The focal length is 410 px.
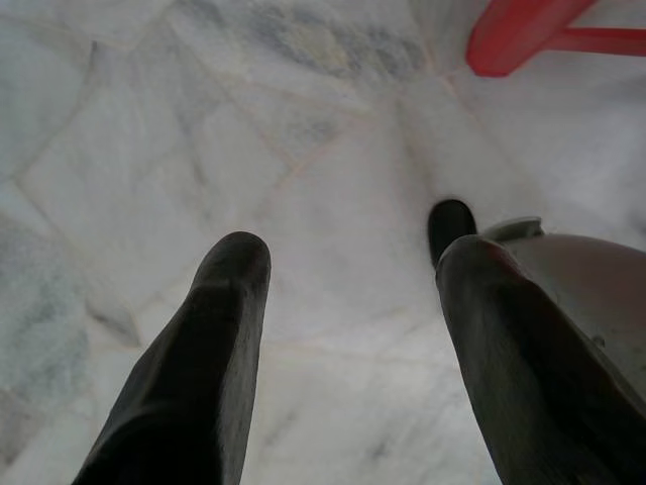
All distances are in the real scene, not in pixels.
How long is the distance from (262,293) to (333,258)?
550 millimetres

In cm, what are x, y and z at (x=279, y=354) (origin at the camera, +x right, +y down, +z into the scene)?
(-7.5, 18.1, 67.9)

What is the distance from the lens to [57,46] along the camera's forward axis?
67.0 centimetres

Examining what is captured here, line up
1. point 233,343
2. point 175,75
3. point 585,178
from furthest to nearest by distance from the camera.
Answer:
1. point 175,75
2. point 585,178
3. point 233,343

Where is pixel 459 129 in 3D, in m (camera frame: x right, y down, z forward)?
(0.196, -0.167, 0.591)

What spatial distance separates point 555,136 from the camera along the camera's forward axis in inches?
22.50

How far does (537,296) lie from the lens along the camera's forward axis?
7.1 cm

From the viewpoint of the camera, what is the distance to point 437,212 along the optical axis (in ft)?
1.994

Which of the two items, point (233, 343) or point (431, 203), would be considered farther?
point (431, 203)

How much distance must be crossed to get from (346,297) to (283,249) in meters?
0.127

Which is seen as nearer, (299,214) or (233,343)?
(233,343)

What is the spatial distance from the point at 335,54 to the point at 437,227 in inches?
11.72

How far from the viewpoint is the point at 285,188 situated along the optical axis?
25.23 inches

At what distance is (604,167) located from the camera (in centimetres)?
56.8

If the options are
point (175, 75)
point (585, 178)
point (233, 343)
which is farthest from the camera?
point (175, 75)

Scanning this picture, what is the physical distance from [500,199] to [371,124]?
0.714 feet

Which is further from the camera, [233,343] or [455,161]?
[455,161]

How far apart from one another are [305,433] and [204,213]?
1.327 feet

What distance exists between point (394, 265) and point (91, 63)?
0.589 m

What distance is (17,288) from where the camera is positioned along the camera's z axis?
0.744m

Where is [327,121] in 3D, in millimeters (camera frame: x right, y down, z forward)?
(4, -186, 617)

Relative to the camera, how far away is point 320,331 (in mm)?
664

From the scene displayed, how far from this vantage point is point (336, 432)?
0.682m
